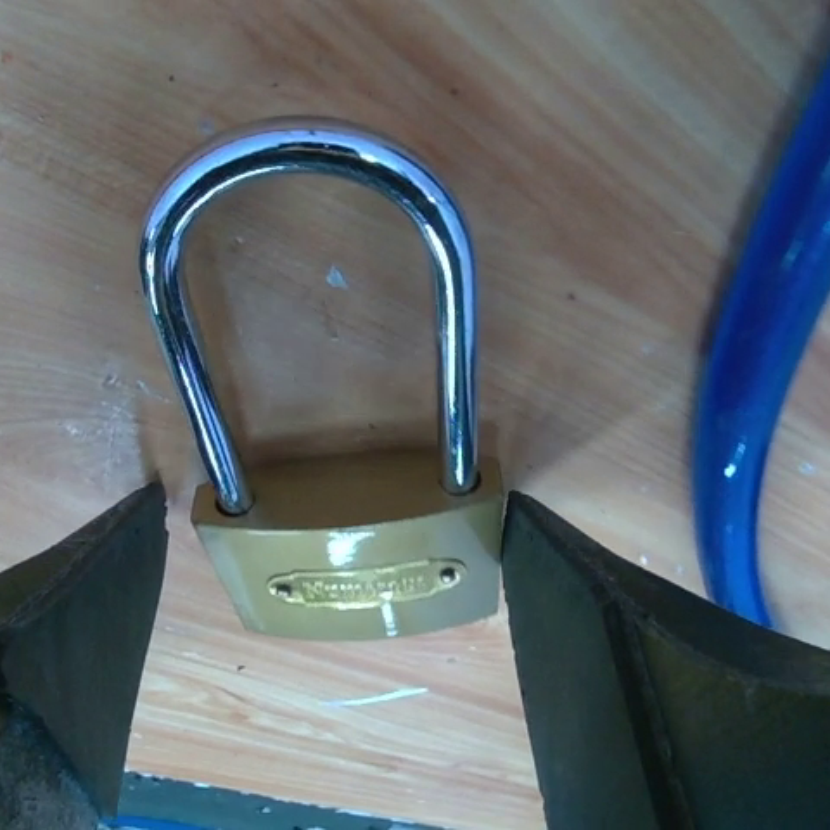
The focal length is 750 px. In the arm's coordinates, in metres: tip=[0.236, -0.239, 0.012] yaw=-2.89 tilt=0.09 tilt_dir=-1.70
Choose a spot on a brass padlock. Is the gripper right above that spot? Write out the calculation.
Brass padlock: at (353, 549)
Where the gripper would land: (331, 509)
Offset right in the image ≈ 0.003 m
Offset up in the image ≈ 0.007 m (measured parallel to the ground, though from here the point appears below the landing spot)
Image right, in the arm's axes = (cos(yaw), sin(yaw)) = (cos(-2.89), sin(-2.89)) = (-0.969, -0.249)
Image up, in the arm's axes = (-sin(yaw), cos(yaw)) = (0.249, -0.969)
Move = offset right * image right + offset up * image up = 0.003 * (-0.969, -0.249) + 0.007 * (0.249, -0.969) = (-0.001, -0.008) m
Goal = tip + move = (0.236, -0.239) + (-0.001, -0.008) = (0.235, -0.247) m
Length of the move = sqrt((-0.001)^2 + (-0.008)^2) = 0.008 m
Lined up (within 0.02 m)? 0.008 < 0.02, so yes
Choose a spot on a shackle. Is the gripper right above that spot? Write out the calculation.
Shackle: at (286, 146)
Where the gripper would land: (331, 509)
Offset right in the image ≈ -0.007 m
Offset up in the image ≈ 0.078 m
Image right, in the arm's axes = (cos(yaw), sin(yaw)) = (cos(-2.89), sin(-2.89)) = (-0.969, -0.249)
Image up, in the arm's axes = (-sin(yaw), cos(yaw)) = (0.249, -0.969)
Move = offset right * image right + offset up * image up = -0.007 * (-0.969, -0.249) + 0.078 * (0.249, -0.969) = (0.026, -0.074) m
Goal = tip + move = (0.236, -0.239) + (0.026, -0.074) = (0.262, -0.313) m
Length of the move = sqrt(0.026^2 + (-0.074)^2) = 0.078 m
Lined up (within 0.02 m)? 0.078 >= 0.02, so no
